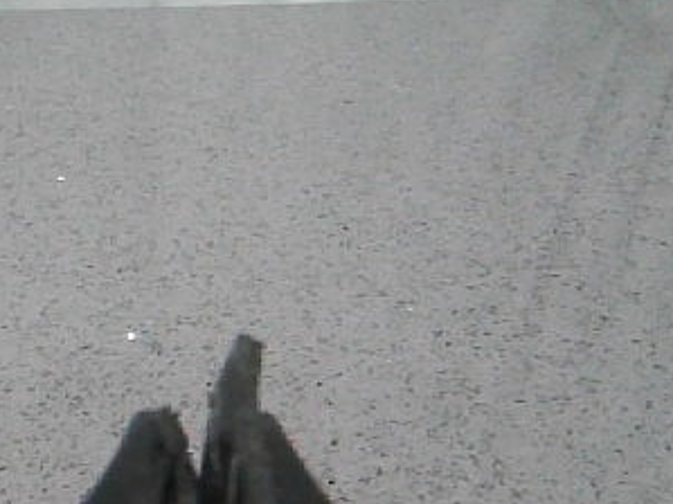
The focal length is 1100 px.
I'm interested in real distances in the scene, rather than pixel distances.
Between point <221, 253> and point <84, 50>, the distance is 0.285 m.
The camera's distance to point <77, 102> comes out to 0.644 m.
Looking at point <266, 122> and point <593, 498>, the one further back is point <266, 122>.
The camera is separated from point <624, 257> by 0.504 m.
Along the viewing axis, point <386, 86> lies beyond point <221, 253> by 0.178 m.
